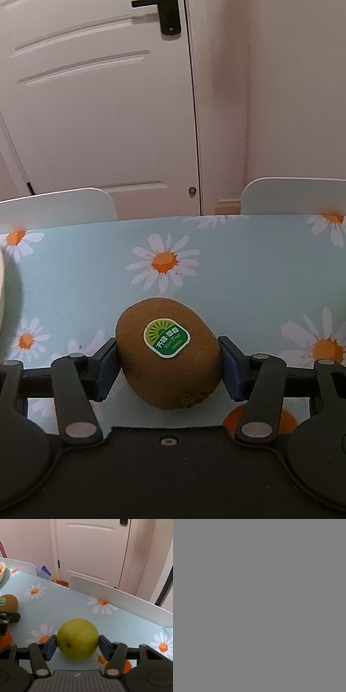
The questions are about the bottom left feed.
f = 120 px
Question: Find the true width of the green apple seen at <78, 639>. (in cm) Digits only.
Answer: 4.8

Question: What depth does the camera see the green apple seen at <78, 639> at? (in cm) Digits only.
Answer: 11.9

